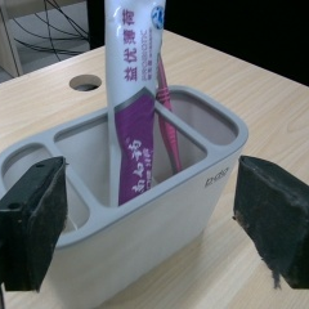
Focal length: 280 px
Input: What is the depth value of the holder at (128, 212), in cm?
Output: 13.1 centimetres.
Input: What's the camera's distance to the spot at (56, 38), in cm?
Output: 198.0 centimetres.
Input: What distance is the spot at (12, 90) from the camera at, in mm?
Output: 395 millimetres.
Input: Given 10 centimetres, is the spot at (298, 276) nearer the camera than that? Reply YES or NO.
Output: YES.
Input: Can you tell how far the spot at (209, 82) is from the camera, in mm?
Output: 448 millimetres.
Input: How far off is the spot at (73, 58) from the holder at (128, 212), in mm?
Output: 421 millimetres.
